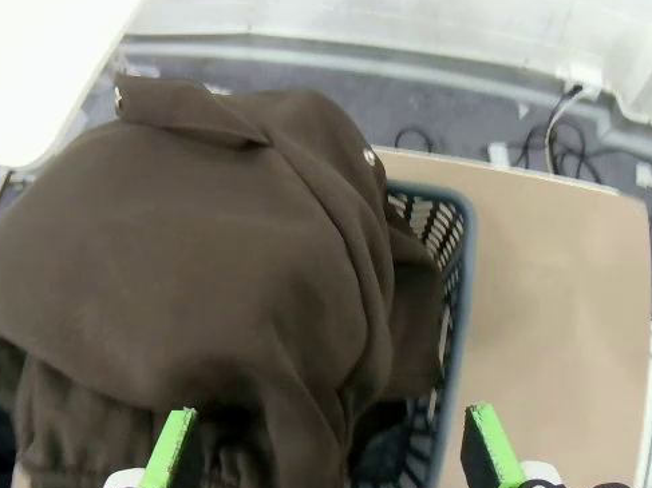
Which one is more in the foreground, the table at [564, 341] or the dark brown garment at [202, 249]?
Of the two, the table at [564, 341] and the dark brown garment at [202, 249], the one nearest the camera is the dark brown garment.
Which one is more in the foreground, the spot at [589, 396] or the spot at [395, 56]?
Of the two, the spot at [589, 396] and the spot at [395, 56], the one nearest the camera is the spot at [589, 396].
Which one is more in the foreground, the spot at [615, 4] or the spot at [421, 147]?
Of the two, the spot at [615, 4] and the spot at [421, 147], the one nearest the camera is the spot at [615, 4].
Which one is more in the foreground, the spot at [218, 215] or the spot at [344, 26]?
Of the two, the spot at [218, 215] and the spot at [344, 26], the one nearest the camera is the spot at [218, 215].
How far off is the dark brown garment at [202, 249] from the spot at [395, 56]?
A straight line from the spot at [395, 56] to the dark brown garment at [202, 249] would be 160.8 cm long.
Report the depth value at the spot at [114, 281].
The spot at [114, 281] sits 18.1 cm from the camera.
